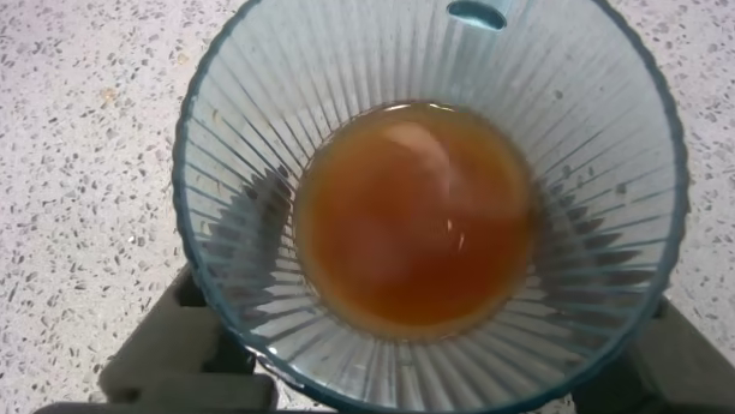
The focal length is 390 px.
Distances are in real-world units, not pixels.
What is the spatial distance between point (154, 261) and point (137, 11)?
135 millimetres

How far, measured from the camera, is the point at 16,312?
170 millimetres

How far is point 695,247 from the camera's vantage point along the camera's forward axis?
16.1cm

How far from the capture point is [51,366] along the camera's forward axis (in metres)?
0.163

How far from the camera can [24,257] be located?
17.6cm

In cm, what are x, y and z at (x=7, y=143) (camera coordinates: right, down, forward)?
(-17.7, -3.1, 19.1)

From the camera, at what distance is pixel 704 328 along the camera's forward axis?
0.503ft

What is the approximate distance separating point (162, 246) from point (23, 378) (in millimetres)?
77

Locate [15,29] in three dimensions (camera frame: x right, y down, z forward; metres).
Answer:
(-0.188, -0.095, 0.208)

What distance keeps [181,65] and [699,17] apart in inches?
10.08

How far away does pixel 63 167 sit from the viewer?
0.186 m

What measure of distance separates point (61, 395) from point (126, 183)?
0.093 metres

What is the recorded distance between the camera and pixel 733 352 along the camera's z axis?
15.0 centimetres

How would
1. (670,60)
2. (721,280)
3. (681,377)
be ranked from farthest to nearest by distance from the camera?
(670,60) > (721,280) > (681,377)

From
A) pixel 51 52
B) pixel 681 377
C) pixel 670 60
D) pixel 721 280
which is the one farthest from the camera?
pixel 51 52

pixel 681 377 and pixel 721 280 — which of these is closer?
pixel 681 377

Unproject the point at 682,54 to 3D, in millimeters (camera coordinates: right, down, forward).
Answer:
(150, -73, 183)

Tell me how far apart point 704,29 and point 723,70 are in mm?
23

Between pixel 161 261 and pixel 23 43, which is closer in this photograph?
pixel 161 261

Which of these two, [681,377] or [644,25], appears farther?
[644,25]

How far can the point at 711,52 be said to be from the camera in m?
0.182

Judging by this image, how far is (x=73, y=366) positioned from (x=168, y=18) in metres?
0.172

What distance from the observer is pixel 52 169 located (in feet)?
0.610
